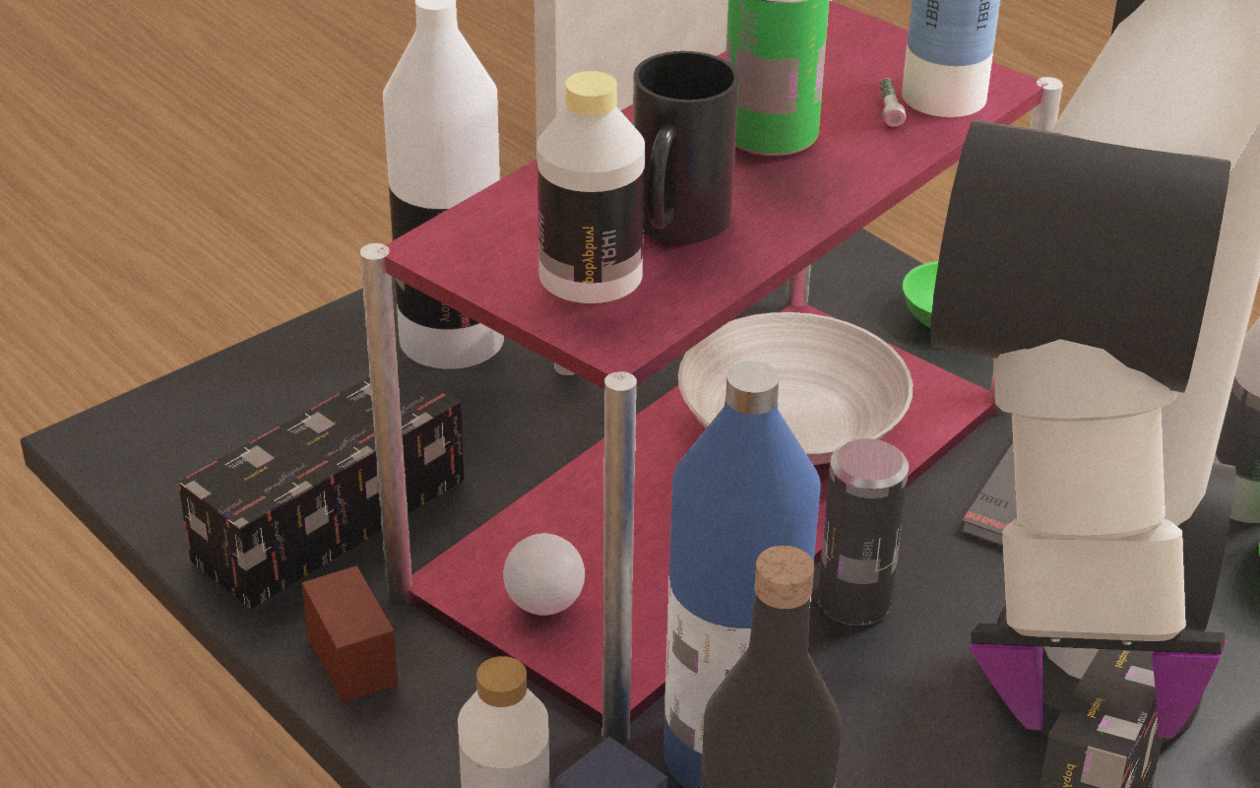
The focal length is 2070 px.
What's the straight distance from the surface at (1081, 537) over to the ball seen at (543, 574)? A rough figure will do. 0.5 metres
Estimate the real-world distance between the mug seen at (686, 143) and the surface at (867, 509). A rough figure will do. 0.3 metres
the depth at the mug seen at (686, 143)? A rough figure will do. 1.3 metres
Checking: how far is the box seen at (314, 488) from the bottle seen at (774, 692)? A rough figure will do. 0.5 metres
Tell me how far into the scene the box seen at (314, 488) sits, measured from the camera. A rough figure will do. 1.5 metres
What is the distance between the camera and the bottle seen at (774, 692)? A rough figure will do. 1.1 metres
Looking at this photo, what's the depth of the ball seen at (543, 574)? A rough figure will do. 1.4 metres
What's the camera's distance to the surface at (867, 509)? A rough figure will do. 1.4 metres
